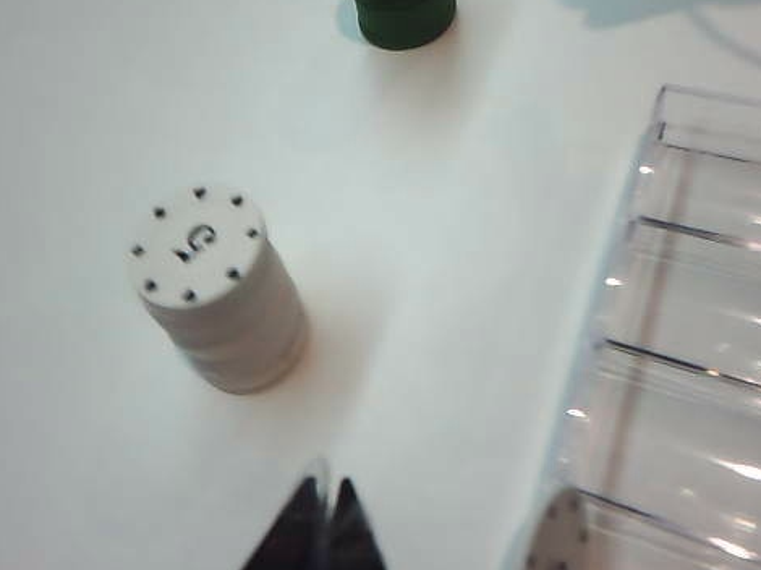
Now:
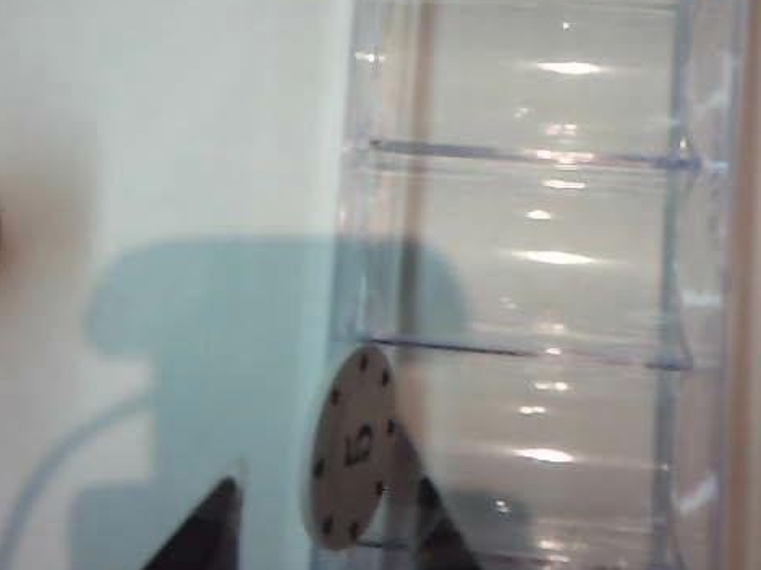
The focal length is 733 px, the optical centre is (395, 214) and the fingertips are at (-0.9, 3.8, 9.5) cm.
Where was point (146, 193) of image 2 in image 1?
[420, 339]
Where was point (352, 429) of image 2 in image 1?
[554, 557]
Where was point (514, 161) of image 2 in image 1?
[723, 384]
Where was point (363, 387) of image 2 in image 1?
[564, 532]
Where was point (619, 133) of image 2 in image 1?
out of view
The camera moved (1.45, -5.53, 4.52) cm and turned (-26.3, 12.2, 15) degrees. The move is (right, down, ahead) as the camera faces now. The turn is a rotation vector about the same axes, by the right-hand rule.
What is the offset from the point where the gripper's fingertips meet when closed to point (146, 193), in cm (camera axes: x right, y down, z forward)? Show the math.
Match in image 1: (420, 339)
Lens distortion: small
With the camera's turn undone = (420, 339) rotated by (26.3, -12.2, -15) degrees = (247, 7)
Shift in y = 7 - 193 = -186 px
Pixels from centre = 7 - 214 = -207 px
Depth = (focal length · move down - pixels from centre · move ahead) / shift = (733 · (-5.53) - (-207) · 4.52) / (-186) = (-4053.49 - (-935.64)) / (-186) = -3117.85 / (-186) = 16.8 cm
Right of the camera = (x - centre x) · depth / focal length = (146 - 395) · 16.8 / 733 = -5.7 cm
Down from the camera = (y - centre y) · depth / focal length = (193 - 214) · 16.8 / 733 = -0.5 cm
Offset = (right, down, depth) - fingertips = (-5.7, -0.5, 16.8) - (-0.9, 3.8, 9.5) = (-4.8, -4.3, 7.3) cm
Between the fingers? no
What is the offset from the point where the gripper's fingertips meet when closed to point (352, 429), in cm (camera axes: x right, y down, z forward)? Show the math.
Match in image 1: (554, 557)
Lens distortion: small
With the camera's turn undone = (554, 557) rotated by (26.3, -12.2, -15) degrees = (420, 170)
Shift in y = 170 - 429 = -259 px
Pixels from centre = 170 - 214 = -44 px
Depth = (focal length · move down - pixels from centre · move ahead) / shift = (733 · (-5.53) - (-44) · 4.52) / (-259) = (-4053.49 - (-198.88)) / (-259) = -3854.61 / (-259) = 14.9 cm
Right of the camera = (x - centre x) · depth / focal length = (352 - 395) · 14.9 / 733 = -0.9 cm
Down from the camera = (y - centre y) · depth / focal length = (429 - 214) · 14.9 / 733 = 4.4 cm
Offset = (right, down, depth) - fingertips = (-0.9, 4.4, 14.9) - (-0.9, 3.8, 9.5) = (0.0, 0.6, 5.4) cm
Between the fingers? no
